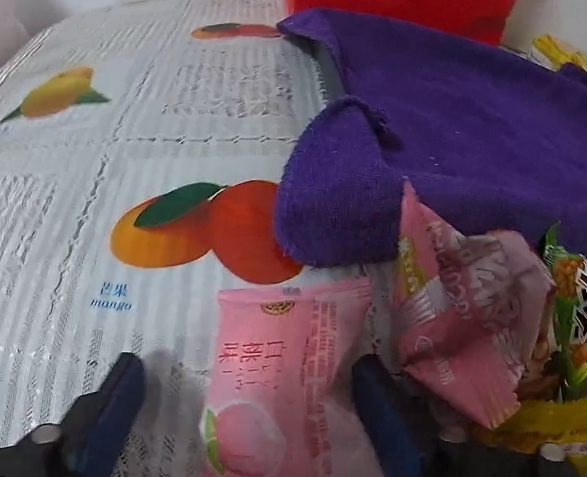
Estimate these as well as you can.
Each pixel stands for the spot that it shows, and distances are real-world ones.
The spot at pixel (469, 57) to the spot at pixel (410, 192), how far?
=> distance from the spot at pixel (469, 57) to the spot at pixel (410, 192) is roughly 26 cm
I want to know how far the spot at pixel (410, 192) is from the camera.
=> The estimated depth of the spot at pixel (410, 192) from the camera is 10 cm.
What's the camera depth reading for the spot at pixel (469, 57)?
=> In camera coordinates, the spot at pixel (469, 57) has a depth of 27 cm.
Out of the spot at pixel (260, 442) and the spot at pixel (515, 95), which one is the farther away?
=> Between the spot at pixel (260, 442) and the spot at pixel (515, 95), the greater distance from the camera belongs to the spot at pixel (515, 95).
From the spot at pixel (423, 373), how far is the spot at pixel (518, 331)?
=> Measured in 3D, the distance from the spot at pixel (423, 373) to the spot at pixel (518, 331) is 3 cm.
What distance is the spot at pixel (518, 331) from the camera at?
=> The spot at pixel (518, 331) has a depth from the camera of 8 cm.
